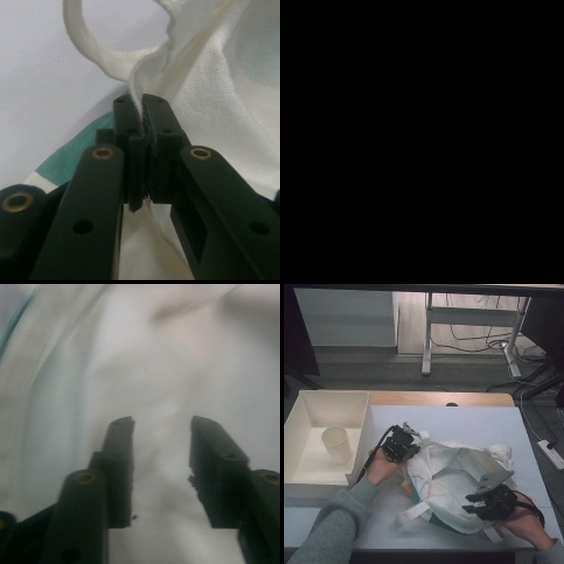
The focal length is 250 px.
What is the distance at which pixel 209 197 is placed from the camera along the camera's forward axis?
63 mm

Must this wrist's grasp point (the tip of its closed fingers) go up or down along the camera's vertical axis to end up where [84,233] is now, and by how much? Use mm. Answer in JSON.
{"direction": "down", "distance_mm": 25}

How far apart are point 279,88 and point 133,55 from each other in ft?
0.31

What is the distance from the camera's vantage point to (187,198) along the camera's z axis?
79 mm

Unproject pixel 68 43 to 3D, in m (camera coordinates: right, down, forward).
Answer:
(-0.054, -0.073, 0.188)

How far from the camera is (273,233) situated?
5.4 cm

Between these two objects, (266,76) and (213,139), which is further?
(266,76)

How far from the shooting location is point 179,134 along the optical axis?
3.37 inches

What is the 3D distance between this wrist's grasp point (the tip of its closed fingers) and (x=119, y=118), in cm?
1.2

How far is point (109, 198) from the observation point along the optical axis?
6.1cm

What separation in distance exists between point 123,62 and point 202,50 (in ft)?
0.13

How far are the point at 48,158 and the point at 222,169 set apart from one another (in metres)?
0.10

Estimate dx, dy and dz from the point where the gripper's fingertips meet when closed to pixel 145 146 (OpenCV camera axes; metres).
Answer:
(0.006, 0.007, -0.019)

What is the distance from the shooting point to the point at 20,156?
0.15 meters

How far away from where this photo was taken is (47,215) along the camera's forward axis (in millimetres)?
63

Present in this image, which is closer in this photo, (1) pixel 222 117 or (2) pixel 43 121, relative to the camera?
(1) pixel 222 117

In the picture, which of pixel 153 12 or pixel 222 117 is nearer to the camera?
pixel 222 117

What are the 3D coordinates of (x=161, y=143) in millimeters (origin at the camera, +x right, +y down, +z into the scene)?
(7, 1, 84)

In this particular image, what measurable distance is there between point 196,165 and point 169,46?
0.07m

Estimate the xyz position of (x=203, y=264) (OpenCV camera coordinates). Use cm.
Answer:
(1.7, 3.3, 6.8)

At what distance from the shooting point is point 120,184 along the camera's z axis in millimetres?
67

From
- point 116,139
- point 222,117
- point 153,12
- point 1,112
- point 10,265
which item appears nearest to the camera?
point 10,265

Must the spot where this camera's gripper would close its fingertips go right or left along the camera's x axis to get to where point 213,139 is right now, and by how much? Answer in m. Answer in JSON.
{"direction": "right", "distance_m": 0.042}

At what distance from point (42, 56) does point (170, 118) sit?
0.13 metres

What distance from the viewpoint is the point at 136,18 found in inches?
7.88

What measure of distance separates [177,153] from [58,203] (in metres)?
0.04

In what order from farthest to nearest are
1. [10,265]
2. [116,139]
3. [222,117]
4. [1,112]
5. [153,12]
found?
[153,12] > [1,112] > [222,117] > [116,139] > [10,265]
